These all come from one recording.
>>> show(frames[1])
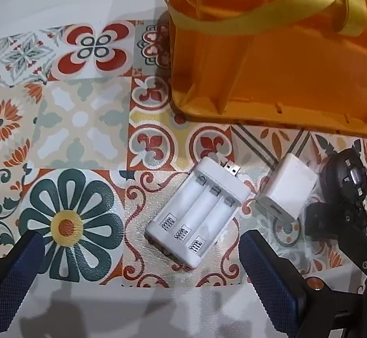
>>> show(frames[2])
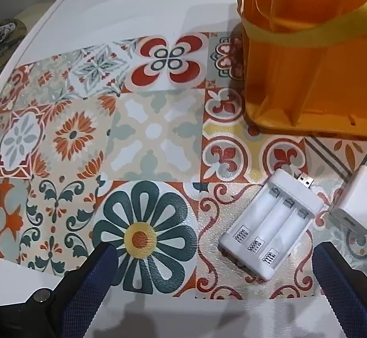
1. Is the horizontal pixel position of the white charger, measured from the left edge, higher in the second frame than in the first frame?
Yes
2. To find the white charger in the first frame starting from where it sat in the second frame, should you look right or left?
Left
